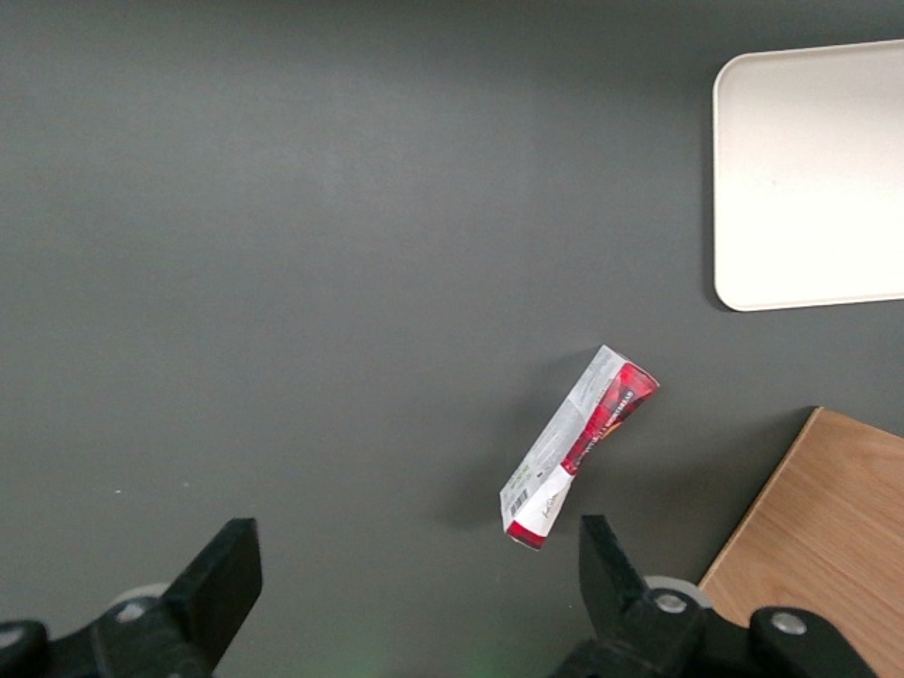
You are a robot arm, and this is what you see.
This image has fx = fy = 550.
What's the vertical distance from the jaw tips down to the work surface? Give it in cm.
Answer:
about 45.9 centimetres
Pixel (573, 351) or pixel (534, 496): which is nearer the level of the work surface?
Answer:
pixel (573, 351)
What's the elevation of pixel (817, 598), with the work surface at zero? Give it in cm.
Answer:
about 14.9 centimetres
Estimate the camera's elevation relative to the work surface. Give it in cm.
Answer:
about 61.1 centimetres
